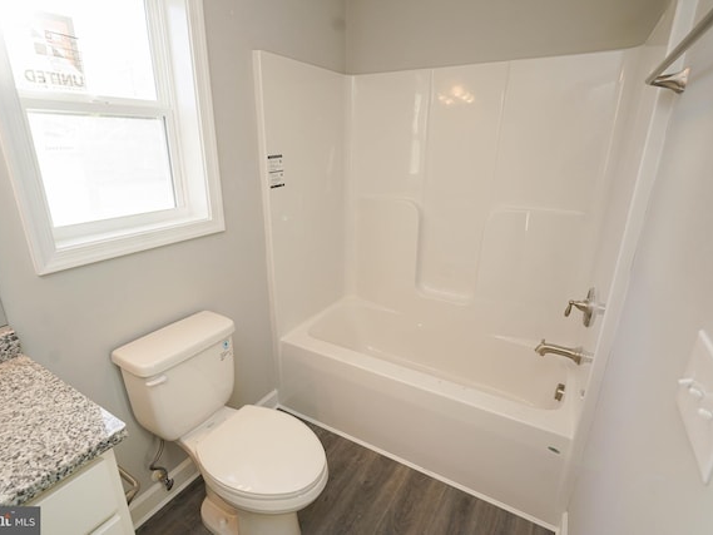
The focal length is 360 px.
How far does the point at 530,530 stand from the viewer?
147 cm

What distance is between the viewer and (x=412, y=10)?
1934 millimetres

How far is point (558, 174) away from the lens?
1.80m

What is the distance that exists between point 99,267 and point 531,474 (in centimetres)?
178

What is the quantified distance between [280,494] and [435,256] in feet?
5.05

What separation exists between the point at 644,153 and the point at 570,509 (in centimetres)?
127

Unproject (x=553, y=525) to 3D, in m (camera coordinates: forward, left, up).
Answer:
(1.48, -0.80, -1.05)

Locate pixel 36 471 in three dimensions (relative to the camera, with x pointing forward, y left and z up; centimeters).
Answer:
(66, 58, -37)

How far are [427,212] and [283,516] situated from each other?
1673mm

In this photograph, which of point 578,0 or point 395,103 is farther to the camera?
point 395,103

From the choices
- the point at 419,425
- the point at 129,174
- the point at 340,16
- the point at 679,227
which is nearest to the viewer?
the point at 679,227

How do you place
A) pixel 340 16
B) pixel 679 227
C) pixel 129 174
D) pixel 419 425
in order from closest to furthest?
pixel 679 227 → pixel 129 174 → pixel 419 425 → pixel 340 16

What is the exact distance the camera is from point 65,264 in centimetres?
111

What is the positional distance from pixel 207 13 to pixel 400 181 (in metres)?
1.27

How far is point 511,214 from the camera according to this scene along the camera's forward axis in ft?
6.35

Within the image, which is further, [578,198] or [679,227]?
[578,198]

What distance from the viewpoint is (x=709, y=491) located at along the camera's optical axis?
18.0 inches

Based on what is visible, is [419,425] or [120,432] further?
[419,425]

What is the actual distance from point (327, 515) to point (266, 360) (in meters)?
0.80

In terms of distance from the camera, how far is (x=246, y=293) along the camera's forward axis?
1.80 m

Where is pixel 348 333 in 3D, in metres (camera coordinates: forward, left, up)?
(2.45, 0.05, -0.45)

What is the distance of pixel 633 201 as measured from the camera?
1.05 m

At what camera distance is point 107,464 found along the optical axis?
2.52 feet
